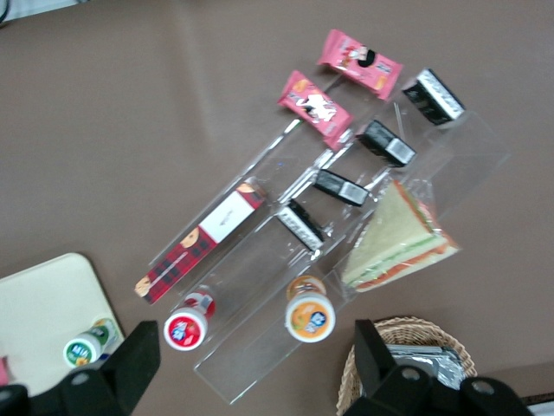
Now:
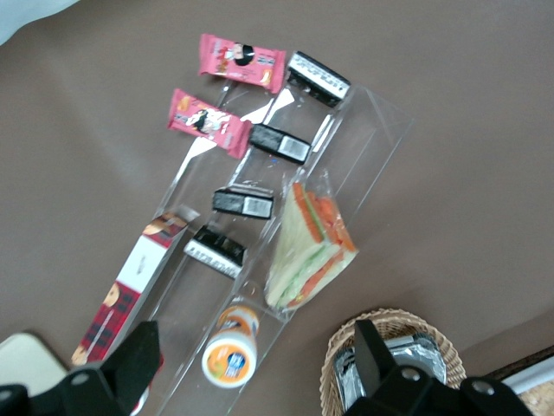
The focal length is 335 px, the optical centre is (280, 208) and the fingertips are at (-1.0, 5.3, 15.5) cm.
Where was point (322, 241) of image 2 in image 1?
[432, 232]
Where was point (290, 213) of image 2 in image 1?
[392, 204]
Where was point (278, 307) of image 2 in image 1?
[350, 285]
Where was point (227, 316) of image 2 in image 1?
[302, 282]
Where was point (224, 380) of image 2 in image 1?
[301, 333]
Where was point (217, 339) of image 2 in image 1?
[306, 296]
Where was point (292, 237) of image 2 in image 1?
[394, 224]
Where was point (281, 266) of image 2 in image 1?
[376, 247]
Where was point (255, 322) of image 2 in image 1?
[325, 294]
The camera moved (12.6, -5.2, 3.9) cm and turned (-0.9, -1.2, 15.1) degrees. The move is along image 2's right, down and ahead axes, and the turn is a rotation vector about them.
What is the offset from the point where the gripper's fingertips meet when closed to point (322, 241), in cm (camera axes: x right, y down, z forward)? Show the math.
Match in image 1: (432, 232)
Lens distortion: small
Without the rotation = (432, 232) rotated by (0.9, 1.2, -15.1) degrees = (441, 185)
Shift in x = 441 - 322 = 119 px
Pixels from centre = 441 - 280 = 161 px
Depth = (focal length * move right - pixels from centre * move ahead) / shift = (335 * 12.6 - 161 * 3.9) / 119 = (4221 - 627.9) / 119 = 3593.1 / 119 = 30.2 cm
Right of the camera = (x - centre x) * depth / focal length = (322 - 280) * 30.2 / 335 = 3.8 cm
Down from the camera = (y - centre y) * depth / focal length = (241 - 208) * 30.2 / 335 = 3.0 cm
From the fingertips = (right, down, depth) - fingertips = (3.8, 3.0, 30.2) - (-1.0, 5.3, 15.5) = (4.8, -2.3, 14.7) cm
Is that point where the fingertips would close? no
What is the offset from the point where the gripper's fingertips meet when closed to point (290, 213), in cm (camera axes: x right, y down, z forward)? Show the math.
Match in image 1: (392, 204)
Lens distortion: small
Without the rotation = (392, 204) rotated by (0.9, 1.2, -15.1) degrees = (394, 169)
Shift in x = 394 - 290 = 104 px
Pixels from centre = 394 - 280 = 114 px
Depth = (focal length * move right - pixels from centre * move ahead) / shift = (335 * 12.6 - 114 * 3.9) / 104 = (4221 - 444.6) / 104 = 3776.4 / 104 = 36.3 cm
Right of the camera = (x - centre x) * depth / focal length = (290 - 280) * 36.3 / 335 = 1.1 cm
Down from the camera = (y - centre y) * depth / focal length = (213 - 208) * 36.3 / 335 = 0.5 cm
From the fingertips = (right, down, depth) - fingertips = (1.1, 0.5, 36.3) - (-1.0, 5.3, 15.5) = (2.1, -4.8, 20.8) cm
Is that point where the fingertips would close? no
